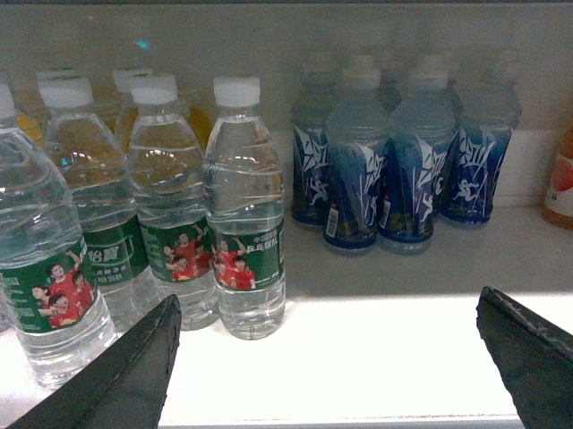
- which of pixel (x=58, y=326) and the blue bottles seen at (x=404, y=162) does the camera see from farther away
- The blue bottles seen at (x=404, y=162).
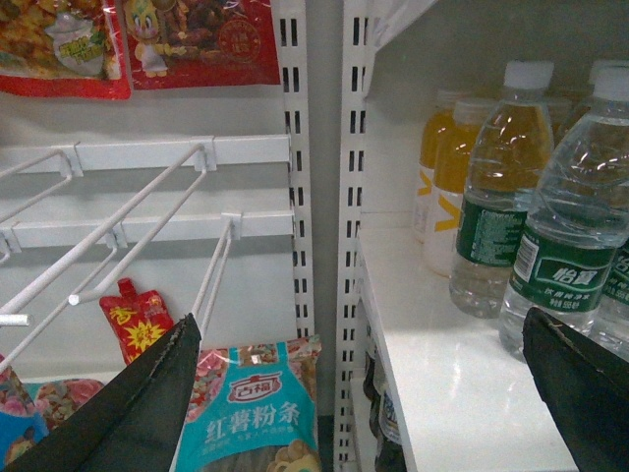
- which of the row bottle seen at (x=575, y=215) and pixel (x=519, y=138) does the camera see from farther away
- Pixel (x=519, y=138).
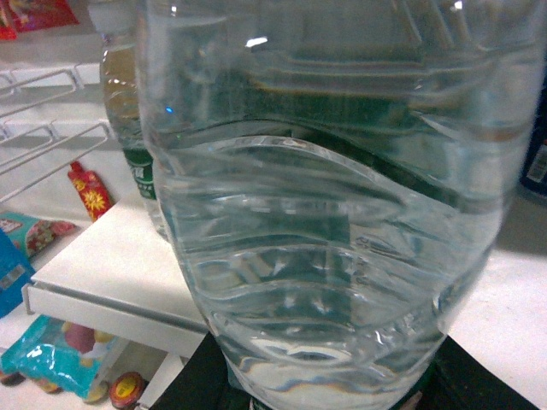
- which of pixel (x=77, y=278) and pixel (x=93, y=169) does the camera see from farther away
- Pixel (x=93, y=169).
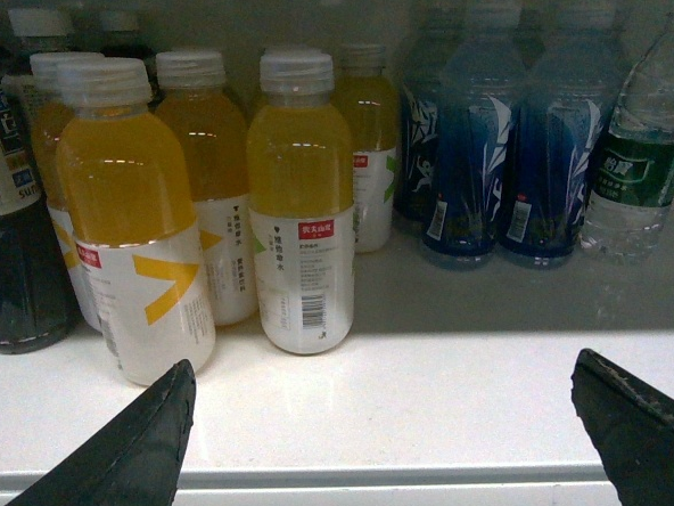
- which of the white shelf seen at (x=422, y=394) and pixel (x=131, y=39) does the camera see from farther away
- Pixel (x=131, y=39).
